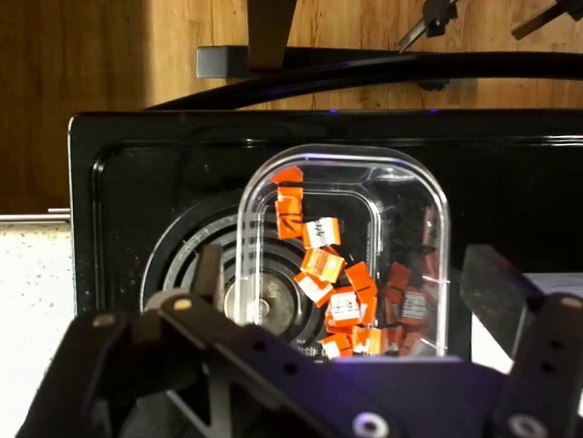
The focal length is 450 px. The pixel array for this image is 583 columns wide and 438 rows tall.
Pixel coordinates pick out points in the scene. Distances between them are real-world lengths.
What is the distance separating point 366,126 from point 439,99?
1031 millimetres

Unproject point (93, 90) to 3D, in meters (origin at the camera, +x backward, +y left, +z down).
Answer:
(-1.209, 0.551, -0.358)

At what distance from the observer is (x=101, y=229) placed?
1.108ft

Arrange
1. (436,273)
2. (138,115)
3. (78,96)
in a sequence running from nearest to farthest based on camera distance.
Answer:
(436,273)
(138,115)
(78,96)

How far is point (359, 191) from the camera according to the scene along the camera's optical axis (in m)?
0.34

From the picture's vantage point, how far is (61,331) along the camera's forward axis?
0.39 m

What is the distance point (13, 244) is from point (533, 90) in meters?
1.35

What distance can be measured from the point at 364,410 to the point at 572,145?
1.235ft

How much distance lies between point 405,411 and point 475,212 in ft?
1.03

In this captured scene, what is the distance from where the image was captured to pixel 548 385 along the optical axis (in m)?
0.08

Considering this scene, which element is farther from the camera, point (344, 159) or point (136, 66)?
point (136, 66)

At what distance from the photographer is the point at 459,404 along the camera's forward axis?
0.09m

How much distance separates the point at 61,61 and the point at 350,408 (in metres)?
1.38

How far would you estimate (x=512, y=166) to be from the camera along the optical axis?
36.8 cm

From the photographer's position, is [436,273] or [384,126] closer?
[436,273]

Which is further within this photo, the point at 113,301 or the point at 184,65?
the point at 184,65

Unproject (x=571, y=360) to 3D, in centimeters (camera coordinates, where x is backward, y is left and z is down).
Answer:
(-9.2, -5.5, 2.8)

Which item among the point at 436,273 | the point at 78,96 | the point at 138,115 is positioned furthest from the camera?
the point at 78,96

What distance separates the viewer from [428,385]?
0.09m

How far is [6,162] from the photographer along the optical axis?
121.1cm

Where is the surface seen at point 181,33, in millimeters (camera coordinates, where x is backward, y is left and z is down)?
(-1211, 302, -511)

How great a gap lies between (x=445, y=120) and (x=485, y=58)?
125 millimetres

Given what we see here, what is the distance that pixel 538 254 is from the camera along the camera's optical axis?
1.229 feet
